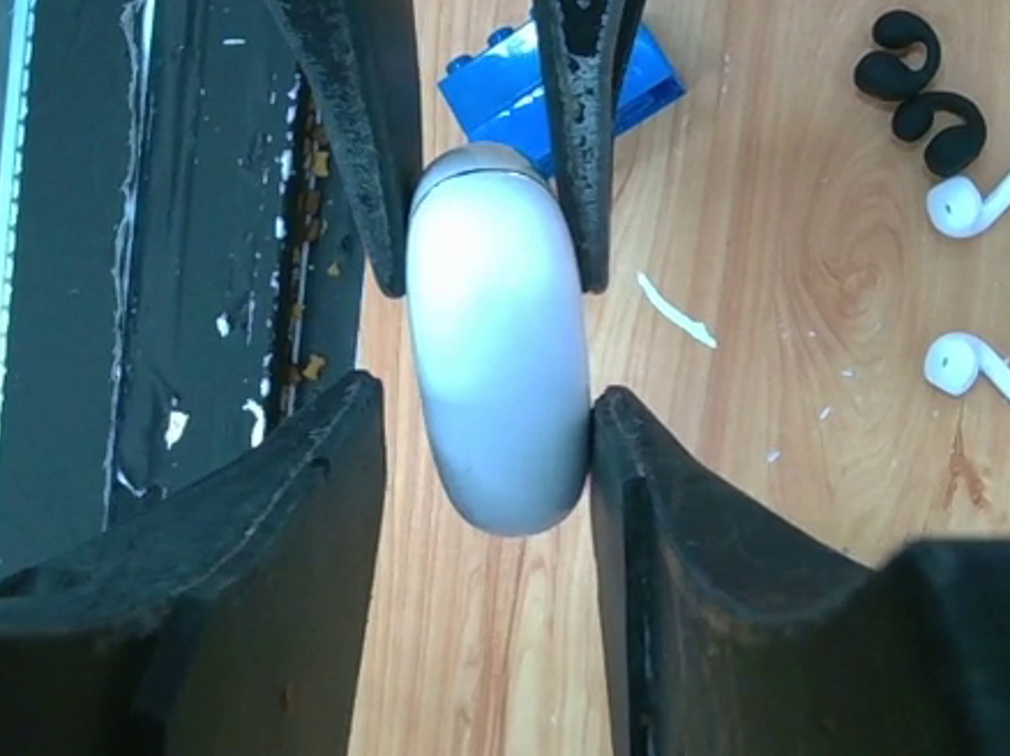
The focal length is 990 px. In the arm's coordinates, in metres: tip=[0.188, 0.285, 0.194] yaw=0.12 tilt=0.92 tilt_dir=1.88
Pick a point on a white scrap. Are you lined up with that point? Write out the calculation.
White scrap: at (672, 312)
Where the gripper would land if it went straight down: (483, 402)
Error right in the image ≈ 0.011 m
Error up in the image ≈ 0.012 m
Image right, in the arm's axes = (cos(yaw), sin(yaw)) = (cos(0.12), sin(0.12)) = (0.993, 0.120)
Image up, in the arm's axes = (-sin(yaw), cos(yaw)) = (-0.120, 0.993)
Move = error right × image right + error up × image up = 0.011 × (0.993, 0.120) + 0.012 × (-0.120, 0.993) = (0.009, 0.013) m
Goal = tip + move = (0.188, 0.285) + (0.009, 0.013) = (0.197, 0.298) m
Distance to move = √(0.009² + 0.013²) = 0.016 m
Lined up (within 0.02 m)? 0.016 < 0.02, so yes
